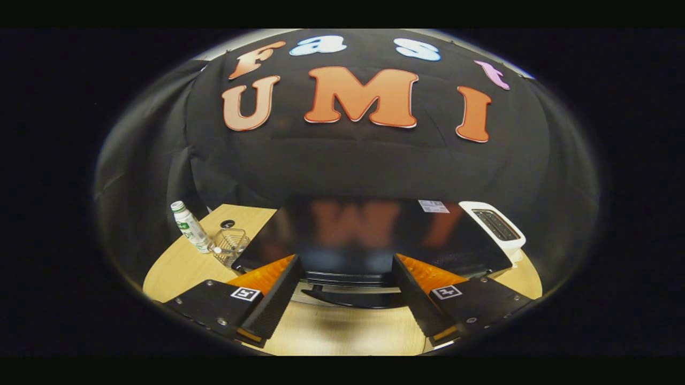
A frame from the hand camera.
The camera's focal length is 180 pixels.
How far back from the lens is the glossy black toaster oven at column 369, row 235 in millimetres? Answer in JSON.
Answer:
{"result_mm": 237}
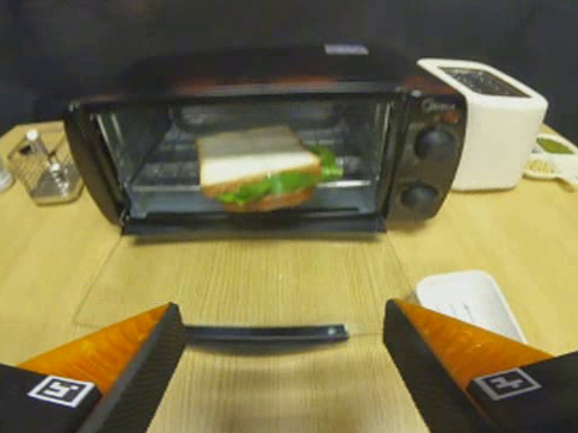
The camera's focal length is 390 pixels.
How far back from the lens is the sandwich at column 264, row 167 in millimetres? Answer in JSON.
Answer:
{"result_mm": 337}
